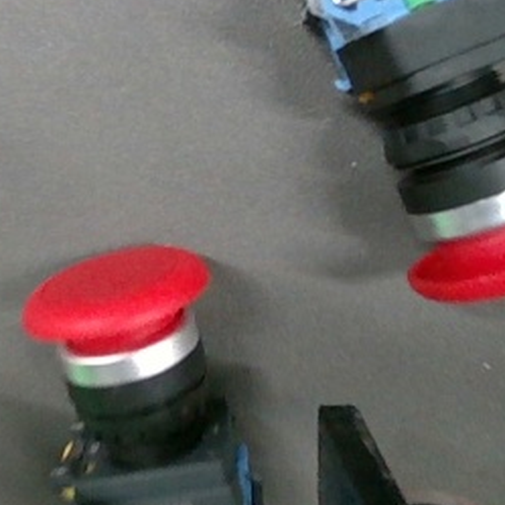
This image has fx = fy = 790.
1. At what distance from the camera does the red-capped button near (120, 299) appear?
15.5 cm.
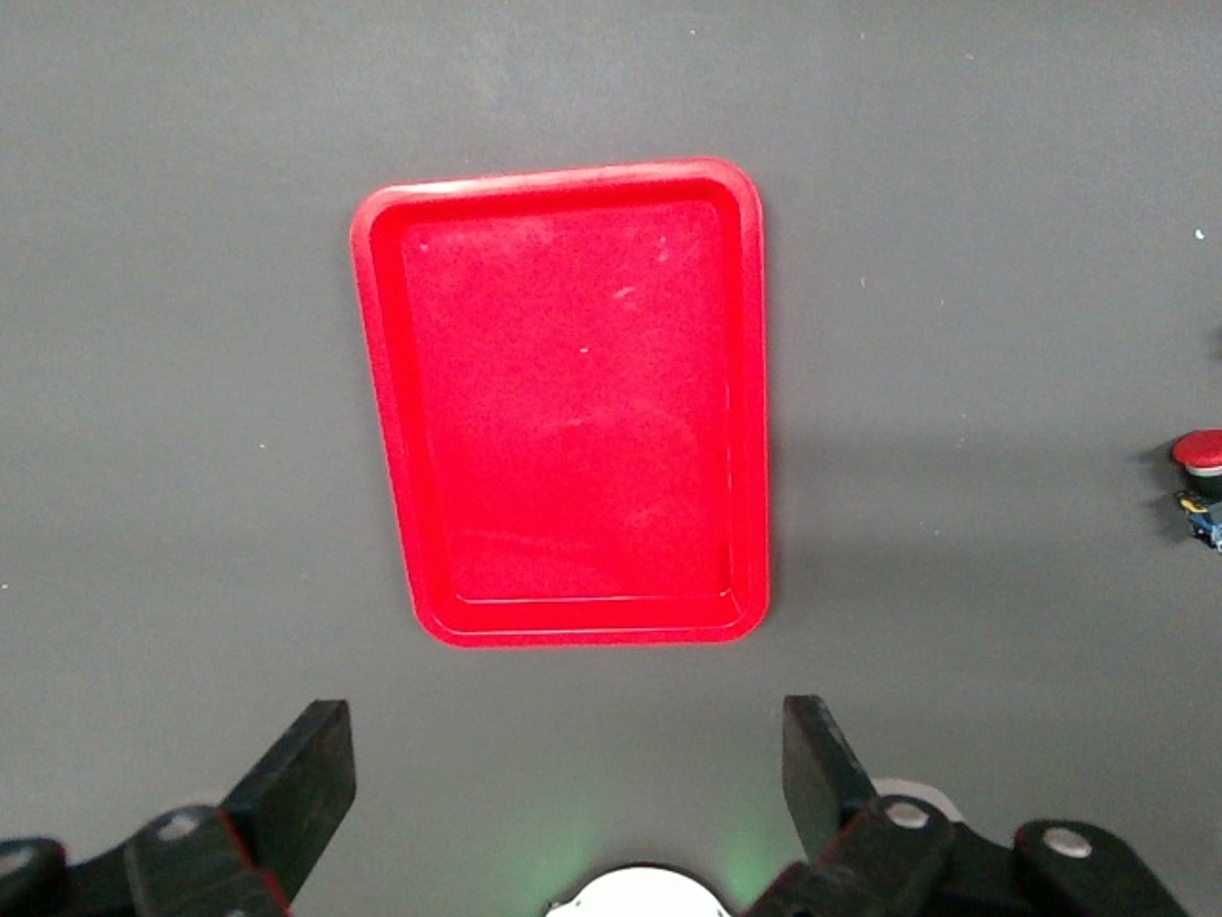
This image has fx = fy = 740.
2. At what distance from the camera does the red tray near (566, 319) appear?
50.9 cm.
